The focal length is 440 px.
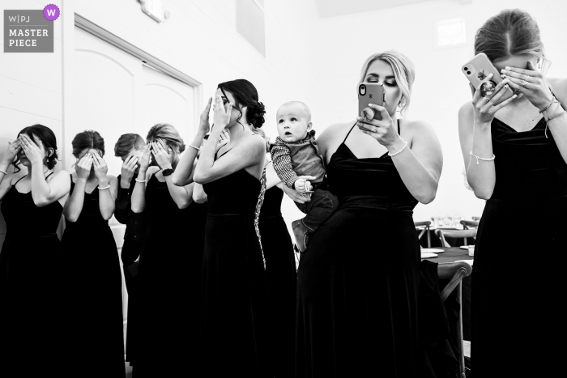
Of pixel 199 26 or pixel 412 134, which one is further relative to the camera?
pixel 199 26

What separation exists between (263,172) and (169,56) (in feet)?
7.71

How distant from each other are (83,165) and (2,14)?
1.00 metres

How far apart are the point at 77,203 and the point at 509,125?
2.37m

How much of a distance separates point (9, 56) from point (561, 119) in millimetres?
2886

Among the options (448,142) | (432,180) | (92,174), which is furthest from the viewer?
(448,142)

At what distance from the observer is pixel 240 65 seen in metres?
5.73

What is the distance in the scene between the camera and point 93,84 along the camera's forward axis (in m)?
3.37

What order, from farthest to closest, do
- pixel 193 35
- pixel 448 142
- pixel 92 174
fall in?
pixel 448 142 → pixel 193 35 → pixel 92 174

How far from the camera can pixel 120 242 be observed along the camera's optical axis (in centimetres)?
353

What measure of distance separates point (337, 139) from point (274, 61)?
580cm

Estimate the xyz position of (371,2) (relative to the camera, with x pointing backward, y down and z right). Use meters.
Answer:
(-8.89, -3.77, 1.77)

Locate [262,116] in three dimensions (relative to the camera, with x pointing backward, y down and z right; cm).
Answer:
(-241, -39, -12)

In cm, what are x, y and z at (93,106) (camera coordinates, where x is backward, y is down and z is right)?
(-336, -63, -145)

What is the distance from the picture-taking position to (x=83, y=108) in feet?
10.7

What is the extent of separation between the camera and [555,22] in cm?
792

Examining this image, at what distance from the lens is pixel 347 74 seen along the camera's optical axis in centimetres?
922

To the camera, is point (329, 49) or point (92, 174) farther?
point (329, 49)

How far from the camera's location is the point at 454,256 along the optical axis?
2955mm

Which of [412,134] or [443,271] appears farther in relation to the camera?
[443,271]

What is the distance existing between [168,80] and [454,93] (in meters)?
6.14

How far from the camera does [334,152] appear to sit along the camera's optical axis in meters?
1.55

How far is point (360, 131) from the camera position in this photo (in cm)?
158
